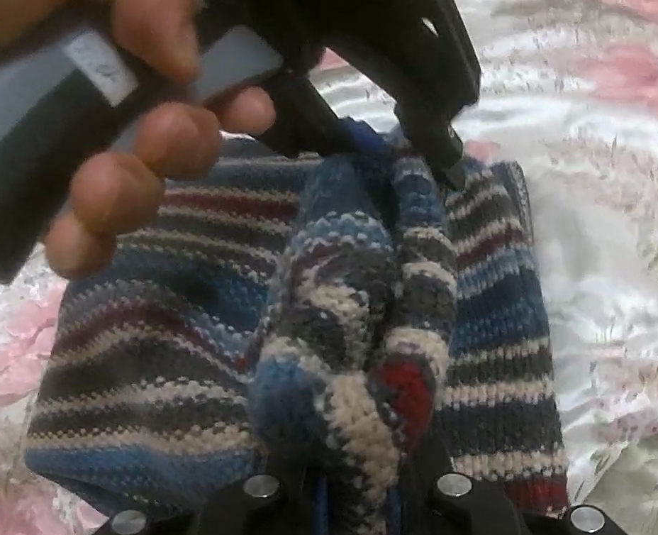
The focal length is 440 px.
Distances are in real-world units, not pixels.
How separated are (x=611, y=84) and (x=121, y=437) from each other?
16.92 inches

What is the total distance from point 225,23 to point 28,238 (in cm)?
9.3

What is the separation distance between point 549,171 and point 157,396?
26.2cm

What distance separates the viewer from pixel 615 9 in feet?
1.306

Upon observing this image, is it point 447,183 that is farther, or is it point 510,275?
point 447,183

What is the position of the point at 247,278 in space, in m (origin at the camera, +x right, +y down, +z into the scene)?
(-0.040, 0.005, 0.213)

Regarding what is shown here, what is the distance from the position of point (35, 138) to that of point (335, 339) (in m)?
0.088

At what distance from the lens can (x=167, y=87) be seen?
113 millimetres

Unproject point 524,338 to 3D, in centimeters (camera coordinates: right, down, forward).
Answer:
(8.2, 2.9, 16.9)

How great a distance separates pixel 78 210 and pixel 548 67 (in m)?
0.395

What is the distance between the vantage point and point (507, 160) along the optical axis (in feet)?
0.904

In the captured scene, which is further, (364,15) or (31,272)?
(31,272)

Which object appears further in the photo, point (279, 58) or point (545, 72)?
point (545, 72)

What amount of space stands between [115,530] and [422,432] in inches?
2.74

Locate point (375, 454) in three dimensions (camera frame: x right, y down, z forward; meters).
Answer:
(0.009, 0.038, 0.084)

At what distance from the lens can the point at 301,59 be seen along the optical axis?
6.60 inches

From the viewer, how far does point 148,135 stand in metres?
0.105

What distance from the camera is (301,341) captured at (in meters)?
0.099

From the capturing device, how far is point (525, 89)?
0.320m

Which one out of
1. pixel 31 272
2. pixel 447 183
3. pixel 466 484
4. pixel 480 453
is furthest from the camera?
pixel 31 272

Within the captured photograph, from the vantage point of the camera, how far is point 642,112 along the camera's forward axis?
0.861 ft

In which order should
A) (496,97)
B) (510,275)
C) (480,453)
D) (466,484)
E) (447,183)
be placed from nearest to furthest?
1. (466,484)
2. (480,453)
3. (510,275)
4. (447,183)
5. (496,97)

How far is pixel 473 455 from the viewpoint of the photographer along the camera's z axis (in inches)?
5.74
